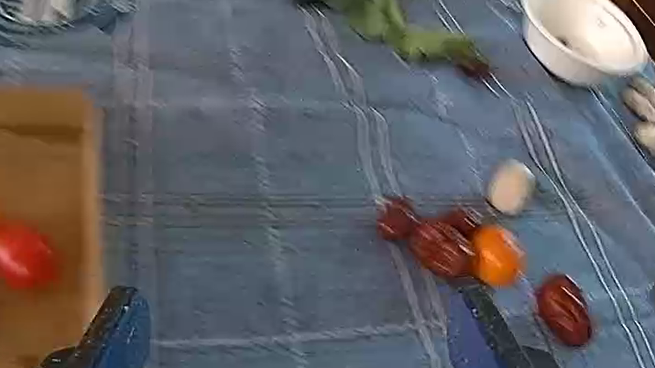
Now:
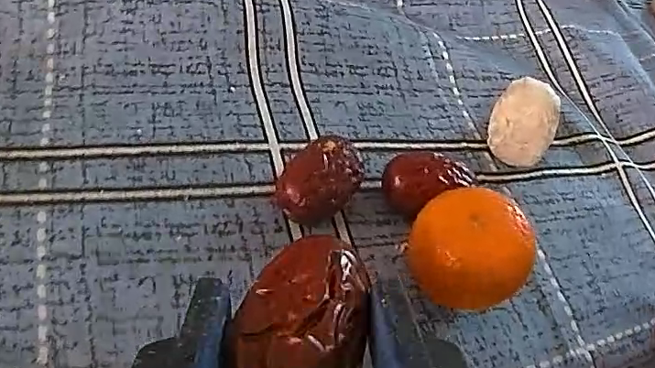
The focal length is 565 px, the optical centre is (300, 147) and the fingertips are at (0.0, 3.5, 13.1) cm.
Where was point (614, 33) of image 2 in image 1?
[583, 125]
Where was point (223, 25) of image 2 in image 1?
[350, 132]
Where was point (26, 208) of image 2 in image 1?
[264, 226]
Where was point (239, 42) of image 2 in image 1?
[358, 141]
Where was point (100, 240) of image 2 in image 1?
[306, 244]
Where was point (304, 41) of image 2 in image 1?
[391, 140]
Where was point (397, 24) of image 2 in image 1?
[441, 127]
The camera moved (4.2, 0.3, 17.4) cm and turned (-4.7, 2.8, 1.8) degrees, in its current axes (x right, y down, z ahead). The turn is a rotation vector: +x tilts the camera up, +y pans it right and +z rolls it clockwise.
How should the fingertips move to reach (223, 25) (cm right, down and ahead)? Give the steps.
Same point in image 1: (350, 132)
Lens distortion: small
Without the rotation = (350, 132) rotated by (4.7, -2.8, -1.8) degrees = (321, 84)
Parallax in x = 321 - 223 = 98 px
Pixels from centre = 321 - 300 = 21 px
Depth = (focal length * move right - pixels from centre * move ahead) / parallax = (565 * 4.2 - 21 * 17.4) / 98 = (2373 - 365.4) / 98 = 2007.6 / 98 = 20.5 cm
Right of the camera = (x - centre x) * depth / focal length = (223 - 300) * 20.5 / 565 = -2.8 cm
Down from the camera = (y - centre y) * depth / focal length = (25 - 147) * 20.5 / 565 = -4.4 cm
Offset = (right, down, depth) - fingertips = (-2.8, -4.4, 20.5) - (0.0, 3.5, 13.1) = (-2.8, -7.9, 7.4) cm
Between the fingers? no
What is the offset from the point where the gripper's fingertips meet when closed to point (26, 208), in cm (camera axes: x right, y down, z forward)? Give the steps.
Same point in image 1: (264, 226)
Lens distortion: too large to triangulate
Depth by eye: about 14.1 cm
Right of the camera: about -7.5 cm
Down from the camera: about 1.7 cm
Offset = (right, down, depth) - fingertips = (-7.5, 1.7, 14.1) - (0.0, 3.5, 13.1) = (-7.5, -1.8, 1.0) cm
Between the fingers? no
